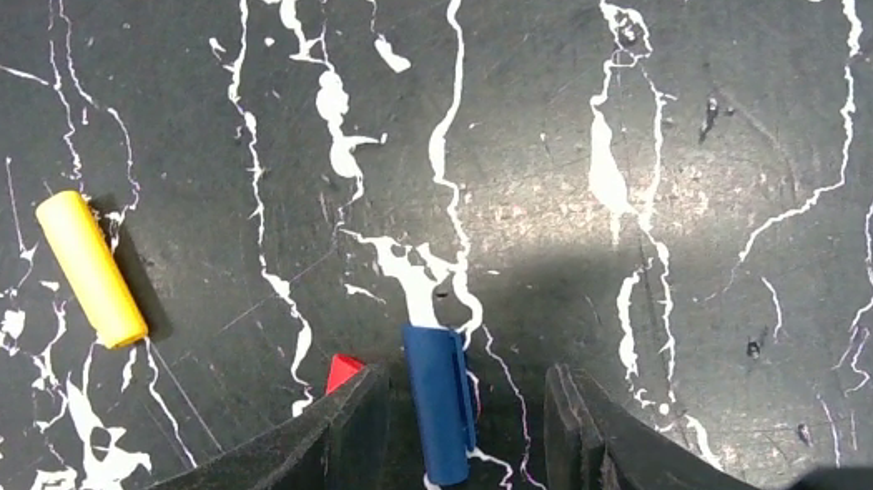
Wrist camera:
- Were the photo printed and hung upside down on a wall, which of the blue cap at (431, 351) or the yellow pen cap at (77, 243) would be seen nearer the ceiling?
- The blue cap
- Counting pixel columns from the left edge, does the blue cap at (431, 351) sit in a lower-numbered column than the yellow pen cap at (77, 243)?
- No
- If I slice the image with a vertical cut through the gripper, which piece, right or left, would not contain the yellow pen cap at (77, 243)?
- Right
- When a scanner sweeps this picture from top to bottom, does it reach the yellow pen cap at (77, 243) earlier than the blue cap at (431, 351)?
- Yes
